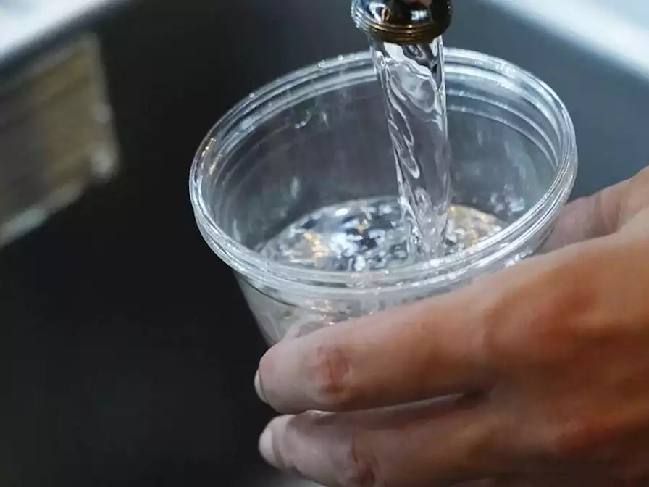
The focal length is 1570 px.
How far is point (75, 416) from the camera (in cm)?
57.7
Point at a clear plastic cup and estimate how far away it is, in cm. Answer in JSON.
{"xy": [357, 163], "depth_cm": 53.9}
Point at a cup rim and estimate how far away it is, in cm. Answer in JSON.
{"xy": [378, 277], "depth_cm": 42.8}
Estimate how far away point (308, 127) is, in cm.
52.1
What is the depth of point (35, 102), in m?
0.546
